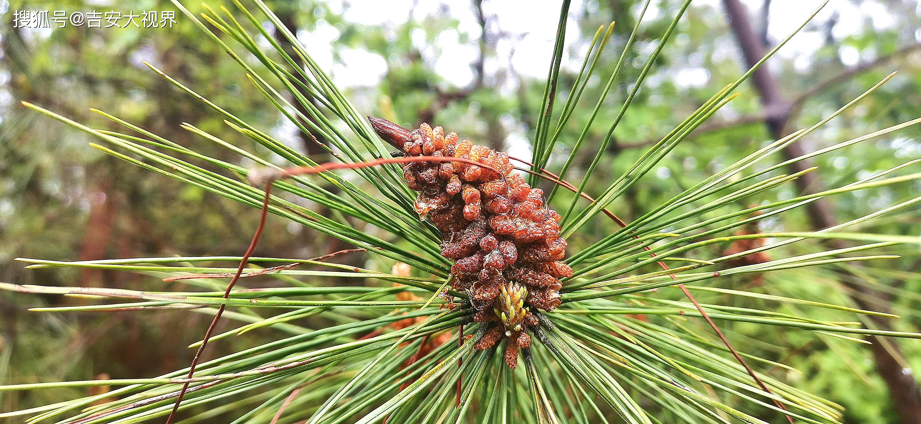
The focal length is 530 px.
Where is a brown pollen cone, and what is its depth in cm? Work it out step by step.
Pixel: (486, 229)
Edges: (422, 124), (536, 323)
Size in the image = √((536 − 422)² + (323 − 124)²) = 229 px
Physical size ≈ 5.8 cm
Distance from the camera = focal length × physical size / size in the image = 530 × 5.8 / 229 = 13.4 cm
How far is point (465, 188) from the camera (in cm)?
13.1
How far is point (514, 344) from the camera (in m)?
0.137
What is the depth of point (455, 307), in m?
0.144
